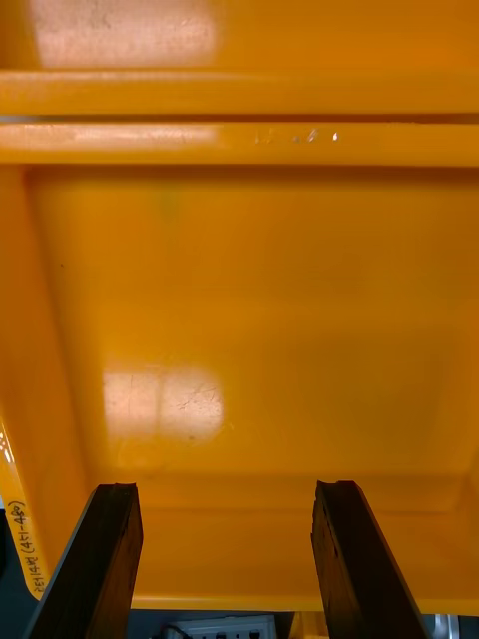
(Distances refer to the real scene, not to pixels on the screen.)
Work out how far point (296, 461) is from point (354, 479). A rough figure will do. 0.05 metres
Give me the direct distance from point (378, 142) to point (124, 226). A rough figure will do. Straight line: 0.14 metres.
How far do you reckon point (118, 34) is from point (18, 373)? A rough figure will do. Best guess: 0.19 metres.
So is point (354, 479) further from the camera than 0.23 metres, would you say? Yes
distance camera point (124, 226)
A rough figure will do. 0.23 metres from the camera.
How far is point (296, 461) from where the picture was taken? A rough figure will do. It's roughly 0.30 metres from the lens.
